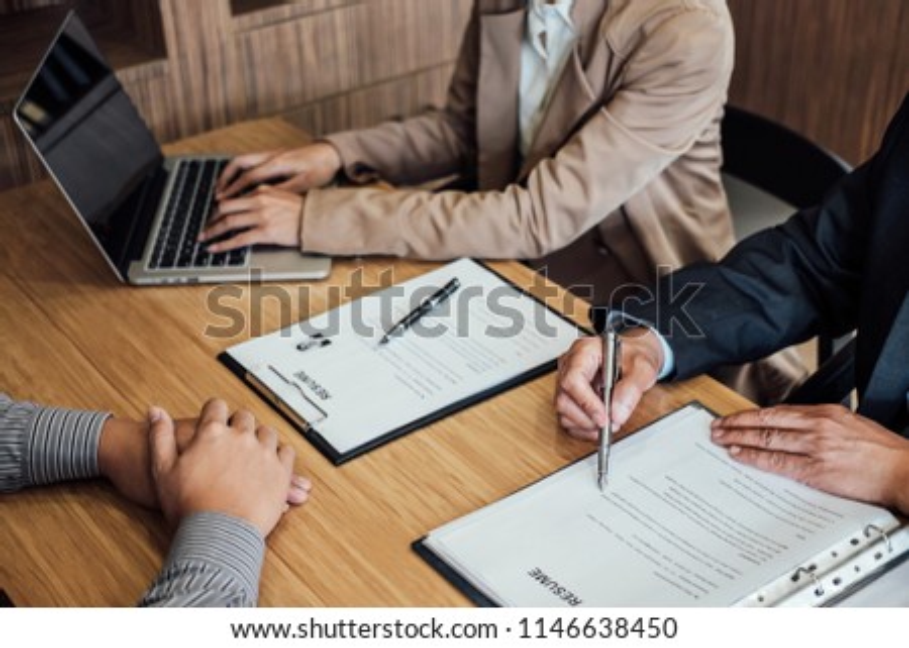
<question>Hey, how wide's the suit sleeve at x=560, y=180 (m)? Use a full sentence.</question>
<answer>The estimated width of the suit sleeve at x=560, y=180 is 0.16 meters.</answer>
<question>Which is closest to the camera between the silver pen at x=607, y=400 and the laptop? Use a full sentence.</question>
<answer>In the depth comparison of the silver pen at x=607, y=400 and the laptop, the closer one is the silver pen.</answer>
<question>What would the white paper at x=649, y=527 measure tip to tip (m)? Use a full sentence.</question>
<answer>End to end, the white paper at x=649, y=527 spans about 0.35 meters.</answer>
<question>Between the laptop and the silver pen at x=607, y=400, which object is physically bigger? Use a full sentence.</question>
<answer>Measured along its longest side, the larger of the silver pen at x=607, y=400 and the laptop is the laptop.</answer>
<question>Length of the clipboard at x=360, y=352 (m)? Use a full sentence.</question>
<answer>Taking its longest dimension, the clipboard at x=360, y=352 measures about 0.28 meters.</answer>
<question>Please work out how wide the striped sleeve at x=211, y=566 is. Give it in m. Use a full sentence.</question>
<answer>To grasp the striped sleeve at x=211, y=566, the gripper must open about 0.10 meters.</answer>
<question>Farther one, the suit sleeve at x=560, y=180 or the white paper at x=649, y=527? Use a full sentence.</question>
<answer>Looking at the suit sleeve at x=560, y=180 and the white paper at x=649, y=527, the one further back is the suit sleeve.</answer>
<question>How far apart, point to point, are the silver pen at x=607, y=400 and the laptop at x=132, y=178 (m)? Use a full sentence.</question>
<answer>The estimated distance from the laptop at x=132, y=178 to the silver pen at x=607, y=400 is 0.63 meters.</answer>
